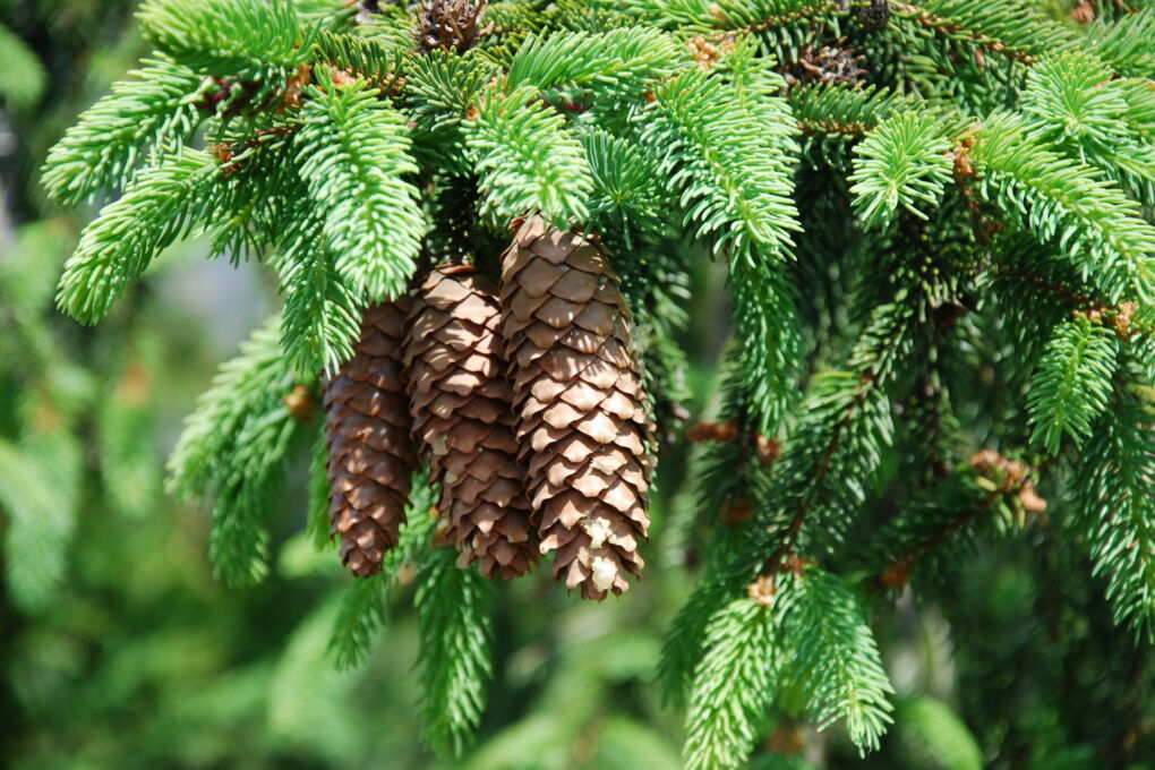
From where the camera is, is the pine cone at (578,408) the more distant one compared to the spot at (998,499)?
Nope.
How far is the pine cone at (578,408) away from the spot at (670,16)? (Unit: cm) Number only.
14.6
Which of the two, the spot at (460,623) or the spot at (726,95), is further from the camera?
spot at (460,623)
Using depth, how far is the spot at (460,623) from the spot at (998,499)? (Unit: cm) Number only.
21.1
